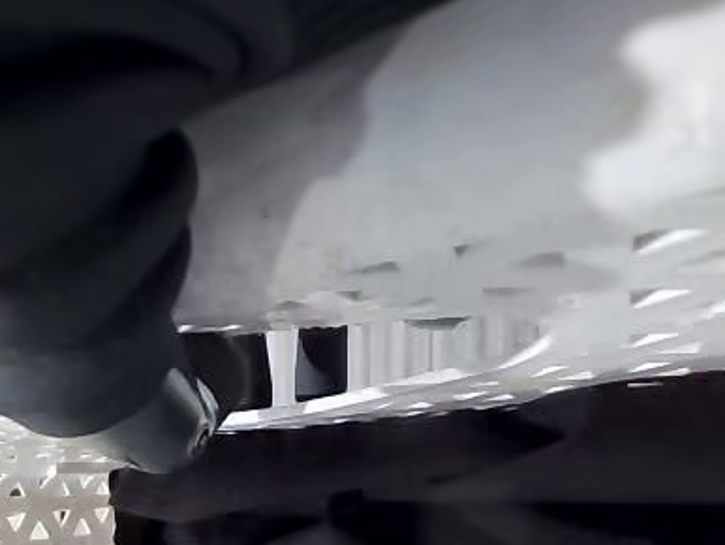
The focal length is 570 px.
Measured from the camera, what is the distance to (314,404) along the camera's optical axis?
153 millimetres

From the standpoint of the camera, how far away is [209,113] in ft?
0.220

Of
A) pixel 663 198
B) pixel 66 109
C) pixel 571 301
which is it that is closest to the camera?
pixel 66 109

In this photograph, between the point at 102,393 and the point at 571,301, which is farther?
the point at 571,301

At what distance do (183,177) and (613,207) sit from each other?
0.049m

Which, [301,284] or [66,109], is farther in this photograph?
[301,284]

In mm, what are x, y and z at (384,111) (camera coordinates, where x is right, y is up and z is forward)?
(2, 18, 66)

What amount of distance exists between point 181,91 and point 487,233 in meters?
0.041

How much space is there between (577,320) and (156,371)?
7.8cm

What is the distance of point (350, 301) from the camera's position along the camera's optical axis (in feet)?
0.301

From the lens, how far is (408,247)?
0.079 metres

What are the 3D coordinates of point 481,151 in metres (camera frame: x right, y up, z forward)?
(0.013, 0.013, 0.068)

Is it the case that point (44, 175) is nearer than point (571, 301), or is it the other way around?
point (44, 175)

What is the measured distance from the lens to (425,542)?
15.7cm

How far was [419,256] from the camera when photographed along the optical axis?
81 mm

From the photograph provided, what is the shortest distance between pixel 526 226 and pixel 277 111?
0.033 metres

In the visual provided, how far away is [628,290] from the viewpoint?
98 mm

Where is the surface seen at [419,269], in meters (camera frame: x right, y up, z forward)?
(0.008, 0.000, 0.084)

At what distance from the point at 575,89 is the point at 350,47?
23 mm

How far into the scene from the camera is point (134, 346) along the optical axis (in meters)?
0.070

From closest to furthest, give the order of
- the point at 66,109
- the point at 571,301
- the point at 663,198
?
the point at 66,109 → the point at 663,198 → the point at 571,301

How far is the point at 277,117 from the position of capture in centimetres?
6.8

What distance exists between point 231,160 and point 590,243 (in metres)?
0.047
